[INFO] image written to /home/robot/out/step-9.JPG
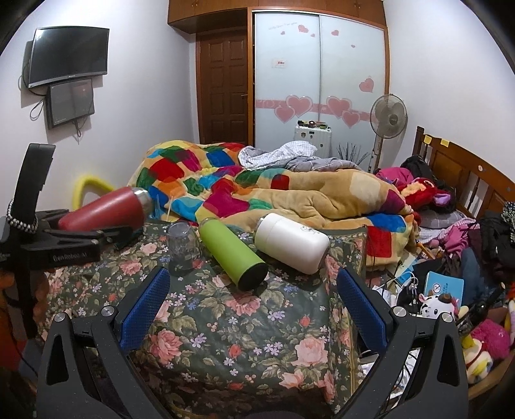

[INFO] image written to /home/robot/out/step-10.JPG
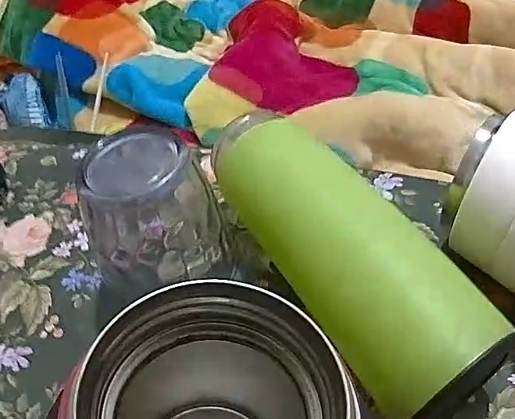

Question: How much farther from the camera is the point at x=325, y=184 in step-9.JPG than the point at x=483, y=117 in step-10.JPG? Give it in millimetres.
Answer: 227 millimetres

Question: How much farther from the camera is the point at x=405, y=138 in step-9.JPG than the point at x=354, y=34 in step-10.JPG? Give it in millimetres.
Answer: 746 millimetres

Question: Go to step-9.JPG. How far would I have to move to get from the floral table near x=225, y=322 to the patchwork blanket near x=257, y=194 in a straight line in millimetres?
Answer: about 580 millimetres

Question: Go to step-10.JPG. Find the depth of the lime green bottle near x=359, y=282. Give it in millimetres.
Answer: about 191 millimetres

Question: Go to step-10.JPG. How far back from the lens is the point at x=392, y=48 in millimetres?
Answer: about 585 millimetres

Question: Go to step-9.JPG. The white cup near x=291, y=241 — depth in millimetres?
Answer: about 349 millimetres

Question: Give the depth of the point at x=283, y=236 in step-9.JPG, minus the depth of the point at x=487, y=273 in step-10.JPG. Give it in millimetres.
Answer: 133 millimetres

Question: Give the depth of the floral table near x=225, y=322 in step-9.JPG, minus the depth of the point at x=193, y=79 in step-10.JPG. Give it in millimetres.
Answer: -274 millimetres

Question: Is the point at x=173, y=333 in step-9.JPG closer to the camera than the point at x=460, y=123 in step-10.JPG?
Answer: yes

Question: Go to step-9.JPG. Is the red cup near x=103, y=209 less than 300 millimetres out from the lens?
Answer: yes

